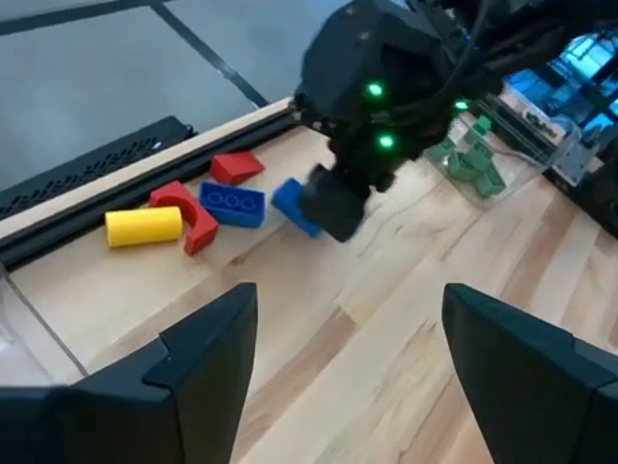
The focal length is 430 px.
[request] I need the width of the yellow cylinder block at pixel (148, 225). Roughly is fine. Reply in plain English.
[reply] Edge to edge, the yellow cylinder block at pixel (148, 225) spans 29 mm.
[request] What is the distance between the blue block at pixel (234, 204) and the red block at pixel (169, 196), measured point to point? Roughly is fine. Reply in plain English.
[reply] The red block at pixel (169, 196) lies at a distance from the blue block at pixel (234, 204) of about 64 mm.
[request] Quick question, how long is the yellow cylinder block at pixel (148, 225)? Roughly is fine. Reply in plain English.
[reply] The span of the yellow cylinder block at pixel (148, 225) along its longest direction is 61 mm.
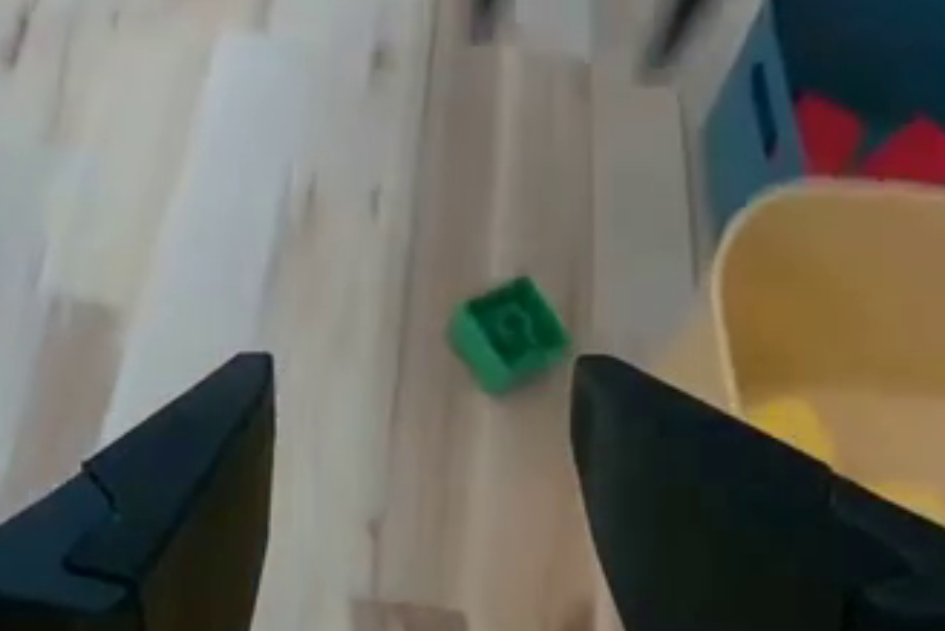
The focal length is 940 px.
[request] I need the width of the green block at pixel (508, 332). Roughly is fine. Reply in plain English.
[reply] Edge to edge, the green block at pixel (508, 332) spans 37 mm.
